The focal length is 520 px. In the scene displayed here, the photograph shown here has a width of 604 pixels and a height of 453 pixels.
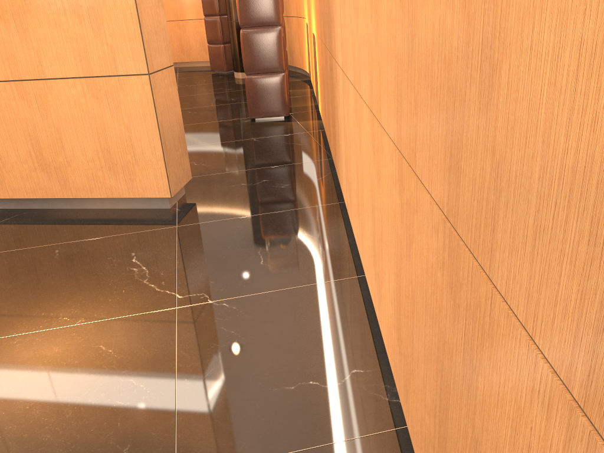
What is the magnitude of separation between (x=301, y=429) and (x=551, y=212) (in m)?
1.41

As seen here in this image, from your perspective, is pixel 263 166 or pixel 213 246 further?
pixel 263 166

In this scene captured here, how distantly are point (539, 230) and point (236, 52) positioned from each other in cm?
903

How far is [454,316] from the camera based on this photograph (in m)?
1.00

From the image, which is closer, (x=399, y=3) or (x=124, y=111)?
(x=399, y=3)

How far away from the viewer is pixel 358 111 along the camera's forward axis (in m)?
2.28

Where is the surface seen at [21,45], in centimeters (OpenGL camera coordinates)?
(-178, 115, -332)

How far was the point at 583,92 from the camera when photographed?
0.50 m

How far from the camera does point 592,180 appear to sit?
1.62 ft

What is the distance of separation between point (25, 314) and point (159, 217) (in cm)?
120

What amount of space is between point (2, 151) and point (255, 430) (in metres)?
2.97

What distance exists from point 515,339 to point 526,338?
0.04 metres

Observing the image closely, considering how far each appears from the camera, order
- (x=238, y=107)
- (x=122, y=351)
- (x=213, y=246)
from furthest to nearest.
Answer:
(x=238, y=107), (x=213, y=246), (x=122, y=351)

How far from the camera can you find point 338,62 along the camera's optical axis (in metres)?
3.04

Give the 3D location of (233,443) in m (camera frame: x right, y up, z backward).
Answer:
(-0.23, -0.72, -1.74)

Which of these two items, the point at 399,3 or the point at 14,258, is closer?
the point at 399,3

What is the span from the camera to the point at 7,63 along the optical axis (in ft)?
11.1

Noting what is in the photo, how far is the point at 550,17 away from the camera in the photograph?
21.7 inches

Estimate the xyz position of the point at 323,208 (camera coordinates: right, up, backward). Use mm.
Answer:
(145, 121, -3524)

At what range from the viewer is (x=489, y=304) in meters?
0.80

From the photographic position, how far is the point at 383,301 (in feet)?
6.38

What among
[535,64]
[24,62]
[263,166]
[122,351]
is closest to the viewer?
[535,64]

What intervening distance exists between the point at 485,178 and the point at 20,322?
7.93 feet
